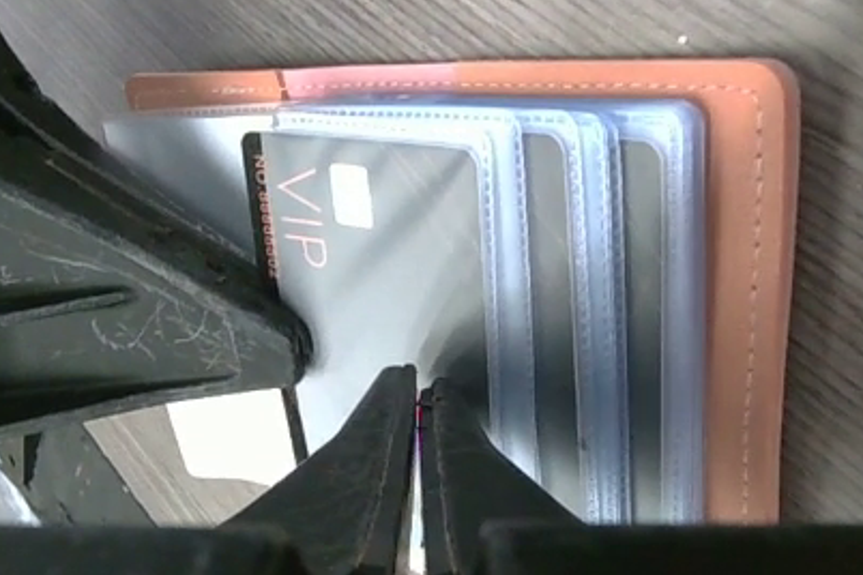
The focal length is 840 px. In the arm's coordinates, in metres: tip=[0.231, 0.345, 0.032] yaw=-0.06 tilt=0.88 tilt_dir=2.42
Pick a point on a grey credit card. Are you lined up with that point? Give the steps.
Grey credit card: at (383, 234)
Spot straight below the gripper: (481, 355)
Error right in the image ≈ -0.011 m
Error up in the image ≈ 0.025 m
Image right, in the arm's axes = (cos(yaw), sin(yaw)) = (cos(-0.06), sin(-0.06)) = (0.998, -0.060)
Image up, in the arm's axes = (-sin(yaw), cos(yaw)) = (0.060, 0.998)
Move = error right * image right + error up * image up = -0.011 * (0.998, -0.060) + 0.025 * (0.060, 0.998) = (-0.009, 0.026) m
New position = tip + move = (0.231, 0.345) + (-0.009, 0.026) = (0.222, 0.371) m
Length of the move = sqrt((-0.009)^2 + 0.026^2) = 0.028 m
Lined up (within 0.02 m)? 0.028 >= 0.02, so no
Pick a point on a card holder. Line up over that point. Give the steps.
Card holder: at (750, 267)
Spot straight below the gripper: (481, 355)
Error right in the image ≈ 0.051 m
Error up in the image ≈ 0.032 m
Image right, in the arm's axes = (cos(yaw), sin(yaw)) = (cos(-0.06), sin(-0.06)) = (0.998, -0.060)
Image up, in the arm's axes = (-sin(yaw), cos(yaw)) = (0.060, 0.998)
Move = error right * image right + error up * image up = 0.051 * (0.998, -0.060) + 0.032 * (0.060, 0.998) = (0.053, 0.029) m
New position = tip + move = (0.231, 0.345) + (0.053, 0.029) = (0.284, 0.374) m
Length of the move = sqrt(0.053^2 + 0.029^2) = 0.060 m
Already lined up (within 0.02 m)? 0.060 >= 0.02, so no
